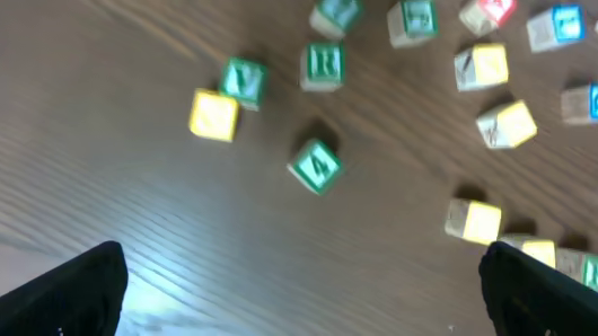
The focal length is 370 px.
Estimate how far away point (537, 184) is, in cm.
34.2
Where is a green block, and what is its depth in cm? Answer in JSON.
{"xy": [244, 80], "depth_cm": 27.5}
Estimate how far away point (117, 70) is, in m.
0.289
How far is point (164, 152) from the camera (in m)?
0.290
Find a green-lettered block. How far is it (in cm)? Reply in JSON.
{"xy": [324, 55], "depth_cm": 28.6}
